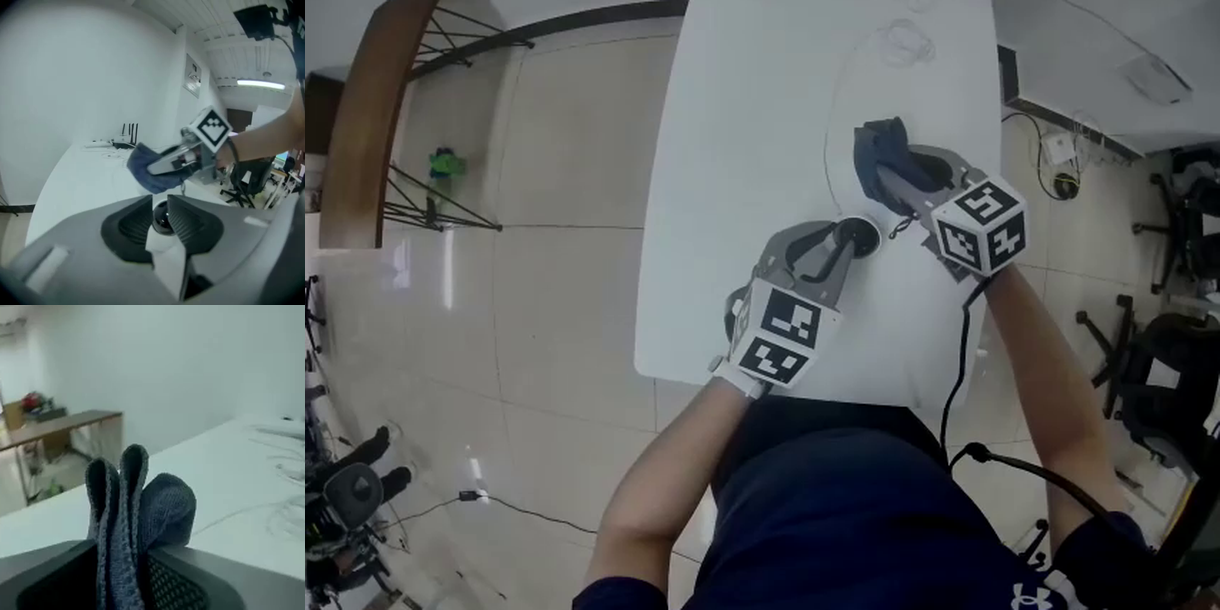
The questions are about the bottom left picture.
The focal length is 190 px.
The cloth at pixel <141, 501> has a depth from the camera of 0.100 m.
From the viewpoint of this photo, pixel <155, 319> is 0.923 m away.
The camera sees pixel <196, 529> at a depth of 0.283 m.
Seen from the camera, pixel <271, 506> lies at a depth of 0.301 m.
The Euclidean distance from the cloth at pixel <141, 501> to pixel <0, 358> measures 4.668 m.
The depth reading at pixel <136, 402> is 1.285 m.
